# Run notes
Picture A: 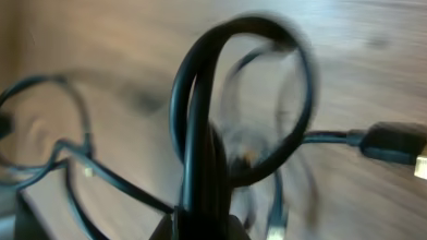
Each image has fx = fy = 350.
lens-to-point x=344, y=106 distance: 242 mm
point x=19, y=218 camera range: 2293 mm
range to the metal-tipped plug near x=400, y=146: 218 mm
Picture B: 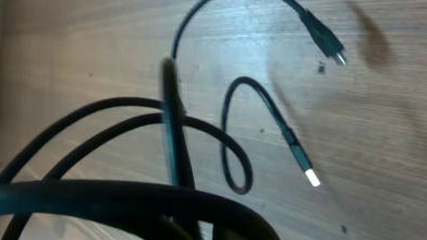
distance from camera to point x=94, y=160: 568 mm
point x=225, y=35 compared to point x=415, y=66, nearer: point x=415, y=66
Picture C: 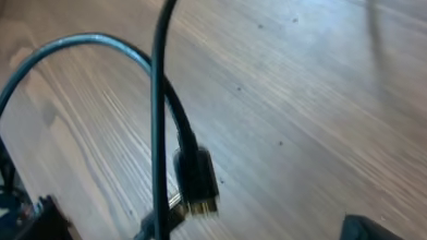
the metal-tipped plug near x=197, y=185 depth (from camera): 147 mm
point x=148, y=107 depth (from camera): 412 mm
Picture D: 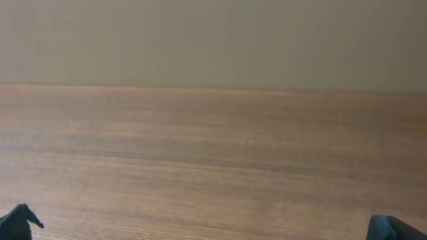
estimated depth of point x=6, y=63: 713 mm
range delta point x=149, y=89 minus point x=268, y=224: 312 mm
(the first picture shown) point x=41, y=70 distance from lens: 669 mm
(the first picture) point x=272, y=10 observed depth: 276 mm
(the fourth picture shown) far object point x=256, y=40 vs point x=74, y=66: point x=74, y=66
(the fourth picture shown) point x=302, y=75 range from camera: 607 mm
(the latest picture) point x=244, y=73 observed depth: 625 mm
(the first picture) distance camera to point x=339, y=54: 241 mm
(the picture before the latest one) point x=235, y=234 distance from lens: 334 mm
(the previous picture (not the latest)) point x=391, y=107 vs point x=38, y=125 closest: point x=391, y=107
